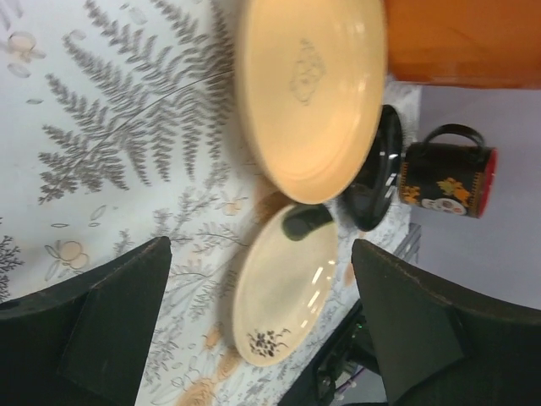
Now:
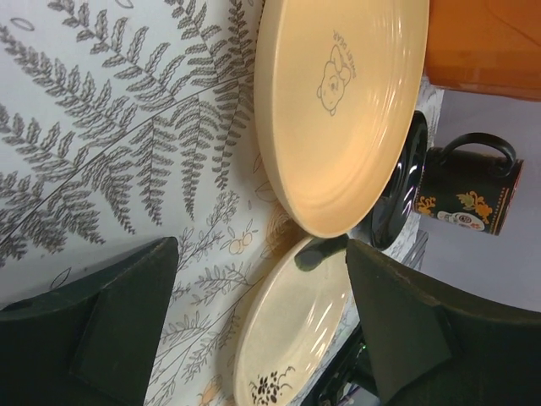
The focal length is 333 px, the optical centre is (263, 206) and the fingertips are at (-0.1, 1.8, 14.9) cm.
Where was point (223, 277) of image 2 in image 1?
[219, 233]
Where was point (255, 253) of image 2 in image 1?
[246, 217]
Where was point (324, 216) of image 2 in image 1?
[306, 189]
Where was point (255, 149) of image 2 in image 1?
[240, 129]
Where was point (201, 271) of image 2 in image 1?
[201, 225]
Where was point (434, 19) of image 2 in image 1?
[392, 24]
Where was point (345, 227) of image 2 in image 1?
[326, 196]
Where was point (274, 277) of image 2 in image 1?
[264, 241]
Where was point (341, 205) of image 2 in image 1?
[320, 180]
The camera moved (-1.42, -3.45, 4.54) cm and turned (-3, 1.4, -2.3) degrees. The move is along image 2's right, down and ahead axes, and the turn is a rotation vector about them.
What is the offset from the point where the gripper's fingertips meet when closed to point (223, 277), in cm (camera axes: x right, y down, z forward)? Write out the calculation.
In image 1: (219, 233)
Lens distortion: small
Without the rotation = (219, 233) rotated by (3, -1.4, 2.3) degrees = (210, 214)
Shift in y = 214 - 277 = -63 px
Pixels from centre = 214 - 206 = 8 px
Depth = (focal length * move down - pixels from centre * move ahead) / shift = (333 * (-3.45) - 8 * 4.54) / (-63) = (-1148.85 - 36.32) / (-63) = -1185.17 / (-63) = 18.8 cm
Right of the camera = (x - centre x) * depth / focal length = (223 - 263) * 18.8 / 333 = -2.3 cm
Down from the camera = (y - centre y) * depth / focal length = (277 - 206) * 18.8 / 333 = 4.0 cm
From the fingertips = (right, down, depth) - fingertips = (-2.3, 4.0, 18.8) - (-0.1, 1.8, 14.9) = (-2.2, 2.2, 3.9) cm
Is that point where the fingertips would close? no
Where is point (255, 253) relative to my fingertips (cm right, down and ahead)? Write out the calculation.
In image 1: (246, 217)
Lens distortion: small
Without the rotation = (246, 217) rotated by (3, -1.4, 2.3) degrees = (238, 199)
Shift in y = 199 - 253 = -54 px
Pixels from centre = 199 - 206 = -7 px
Depth = (focal length * move down - pixels from centre * move ahead) / shift = (333 * (-3.45) - (-7) * 4.54) / (-54) = (-1148.85 - (-31.78)) / (-54) = -1117.07 / (-54) = 20.7 cm
Right of the camera = (x - centre x) * depth / focal length = (255 - 263) * 20.7 / 333 = -0.5 cm
Down from the camera = (y - centre y) * depth / focal length = (253 - 206) * 20.7 / 333 = 2.9 cm
From the fingertips = (right, down, depth) - fingertips = (-0.5, 2.9, 20.7) - (-0.1, 1.8, 14.9) = (-0.4, 1.1, 5.8) cm
Is that point where the fingertips would close? no
